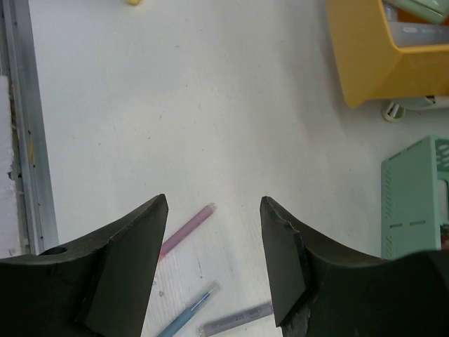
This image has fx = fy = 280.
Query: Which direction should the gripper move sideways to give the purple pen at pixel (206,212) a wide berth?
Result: Right.
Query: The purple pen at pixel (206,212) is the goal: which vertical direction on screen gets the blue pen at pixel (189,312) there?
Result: Up.
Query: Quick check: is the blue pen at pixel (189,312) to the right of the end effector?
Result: No.
